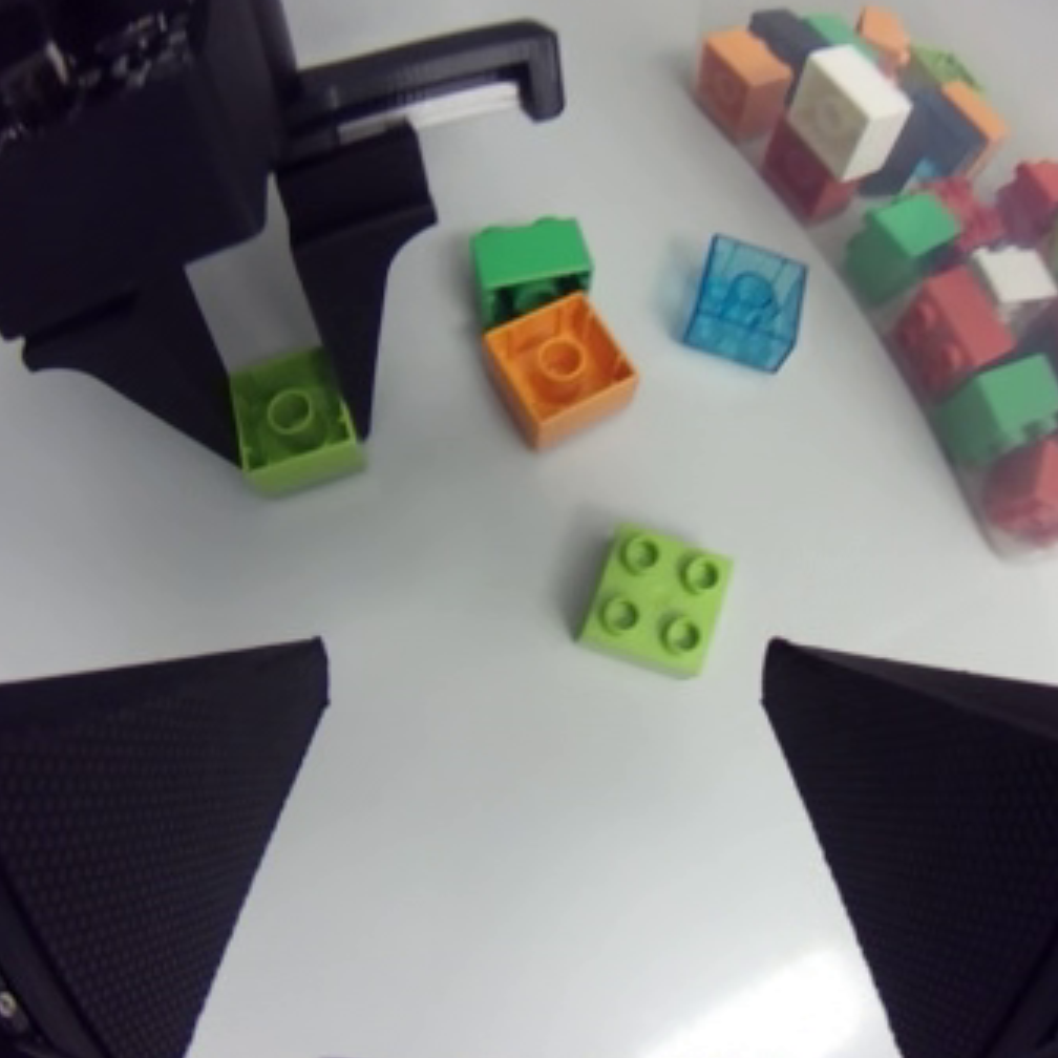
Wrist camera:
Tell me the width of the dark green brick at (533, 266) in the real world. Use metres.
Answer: Approximately 0.034 m.
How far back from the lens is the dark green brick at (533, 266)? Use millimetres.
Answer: Approximately 191 mm.
